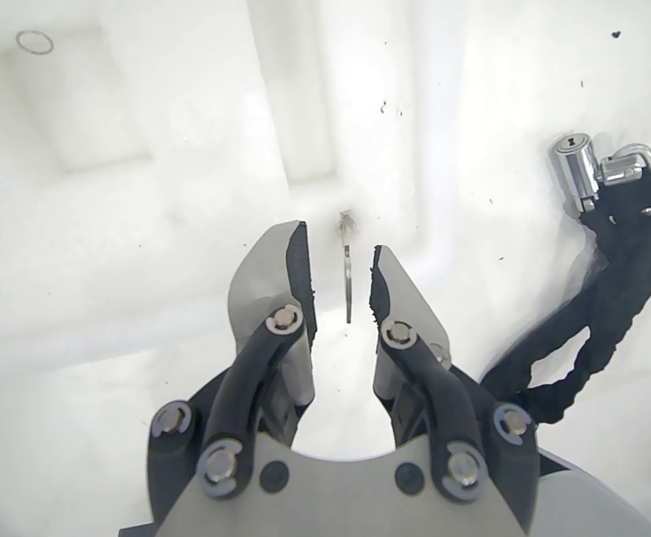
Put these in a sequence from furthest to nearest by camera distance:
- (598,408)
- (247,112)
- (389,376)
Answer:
(598,408), (247,112), (389,376)

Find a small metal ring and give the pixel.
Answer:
[34, 43]

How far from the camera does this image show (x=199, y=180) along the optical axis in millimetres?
124

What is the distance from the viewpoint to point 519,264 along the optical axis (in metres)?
0.216

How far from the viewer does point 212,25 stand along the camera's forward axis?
98 millimetres

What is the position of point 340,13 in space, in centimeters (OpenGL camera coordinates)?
(0.5, 9.1, -10.6)

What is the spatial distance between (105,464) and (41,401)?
3.36 inches

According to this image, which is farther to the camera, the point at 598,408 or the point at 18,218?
the point at 598,408

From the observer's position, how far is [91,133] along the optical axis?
4.51 inches

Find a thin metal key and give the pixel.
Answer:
(347, 285)

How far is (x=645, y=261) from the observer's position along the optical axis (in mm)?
183

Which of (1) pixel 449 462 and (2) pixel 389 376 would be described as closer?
(1) pixel 449 462

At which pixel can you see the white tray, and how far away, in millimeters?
(157,243), 134 millimeters

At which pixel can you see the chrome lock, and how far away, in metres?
[575, 165], 0.166 metres

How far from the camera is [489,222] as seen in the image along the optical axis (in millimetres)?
193

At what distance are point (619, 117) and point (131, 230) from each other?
26.7 centimetres

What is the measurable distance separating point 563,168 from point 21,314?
0.287 metres

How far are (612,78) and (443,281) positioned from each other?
0.151 meters

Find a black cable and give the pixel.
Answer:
(620, 271)

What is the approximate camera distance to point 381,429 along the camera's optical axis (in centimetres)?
29.7

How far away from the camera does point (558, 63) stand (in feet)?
0.481

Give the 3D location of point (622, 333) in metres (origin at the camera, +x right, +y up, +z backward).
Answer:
(0.216, -0.048, -0.211)
